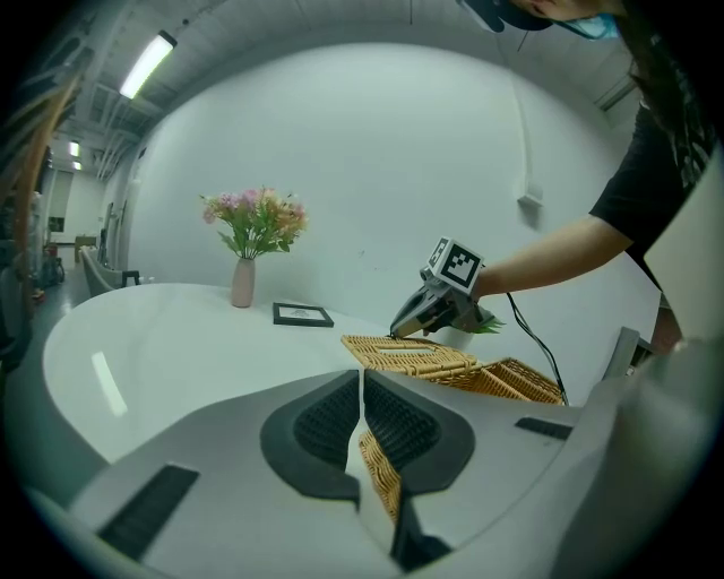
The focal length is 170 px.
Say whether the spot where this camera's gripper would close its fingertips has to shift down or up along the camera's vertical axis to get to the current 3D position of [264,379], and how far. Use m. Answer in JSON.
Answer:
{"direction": "down", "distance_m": 0.078}

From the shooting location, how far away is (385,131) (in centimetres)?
49.9

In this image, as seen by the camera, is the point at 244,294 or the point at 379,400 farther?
the point at 244,294

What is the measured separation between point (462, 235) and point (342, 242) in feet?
1.304

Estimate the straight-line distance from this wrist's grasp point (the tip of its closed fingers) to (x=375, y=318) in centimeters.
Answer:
46.2

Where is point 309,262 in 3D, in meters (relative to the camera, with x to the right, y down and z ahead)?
(-0.185, -0.088, 0.582)

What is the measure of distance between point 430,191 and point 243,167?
2.639ft

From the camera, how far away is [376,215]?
1.756 feet

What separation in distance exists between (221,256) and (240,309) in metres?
0.379

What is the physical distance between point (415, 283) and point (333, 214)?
0.362 metres

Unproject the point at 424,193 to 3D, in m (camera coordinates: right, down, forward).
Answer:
(0.206, -0.310, 0.505)

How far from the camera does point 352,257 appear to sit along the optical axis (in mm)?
559

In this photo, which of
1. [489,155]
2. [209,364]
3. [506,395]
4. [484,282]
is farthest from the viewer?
[489,155]

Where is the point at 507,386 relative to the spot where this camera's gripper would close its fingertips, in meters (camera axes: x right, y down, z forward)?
(0.163, 0.063, 0.040)

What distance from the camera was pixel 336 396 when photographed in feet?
0.252

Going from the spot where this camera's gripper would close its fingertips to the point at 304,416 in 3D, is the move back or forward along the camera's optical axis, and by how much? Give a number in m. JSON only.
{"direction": "back", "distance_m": 0.054}

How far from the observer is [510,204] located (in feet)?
1.507

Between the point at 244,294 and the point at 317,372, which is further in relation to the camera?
the point at 244,294

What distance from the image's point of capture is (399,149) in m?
0.499

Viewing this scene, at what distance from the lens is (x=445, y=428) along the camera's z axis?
0.046m

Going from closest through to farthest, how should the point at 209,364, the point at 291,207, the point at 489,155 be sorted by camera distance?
the point at 209,364 < the point at 291,207 < the point at 489,155

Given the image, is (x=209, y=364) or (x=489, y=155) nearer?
(x=209, y=364)

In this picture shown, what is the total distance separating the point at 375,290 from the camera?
55.9 centimetres

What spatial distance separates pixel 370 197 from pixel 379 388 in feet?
1.876

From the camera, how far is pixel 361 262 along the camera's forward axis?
1.828 ft

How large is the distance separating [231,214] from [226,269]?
37.5 centimetres

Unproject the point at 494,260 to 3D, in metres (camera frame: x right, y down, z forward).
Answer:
(0.447, -0.092, 0.490)
